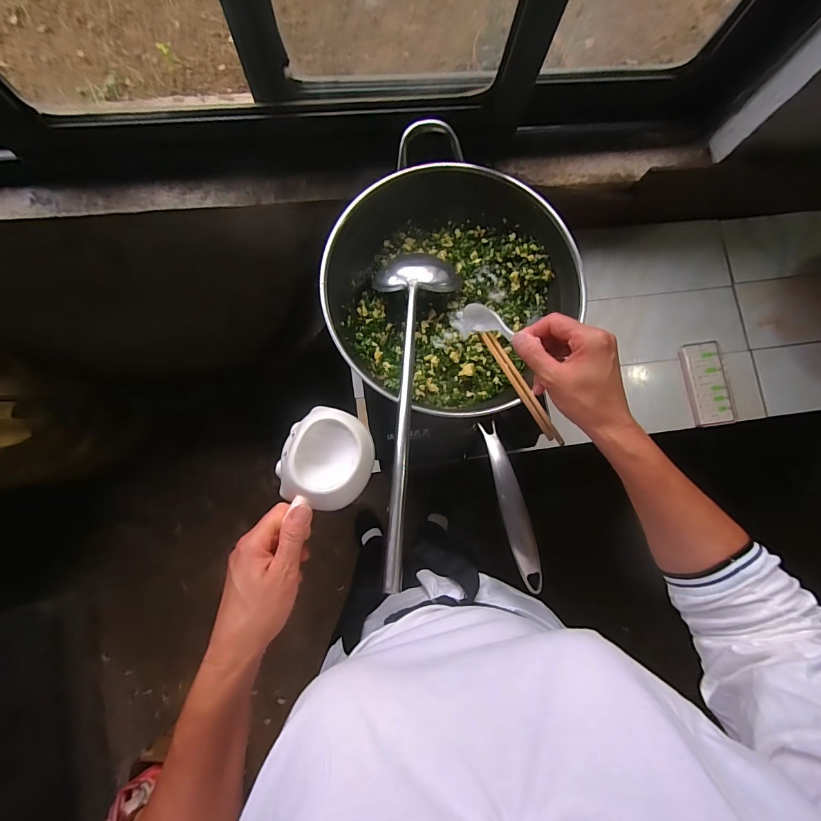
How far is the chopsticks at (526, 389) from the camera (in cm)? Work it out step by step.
Opposite edges: (485, 332), (559, 445)
Physical span ≈ 17.3 cm
Apparent span = √((559 - 485)² + (445 - 332)²) = 135 px
Focal length ≈ 390 px
Depth = focal length · physical span / apparent span = 390 · 17.3 / 135 = 50.0 cm
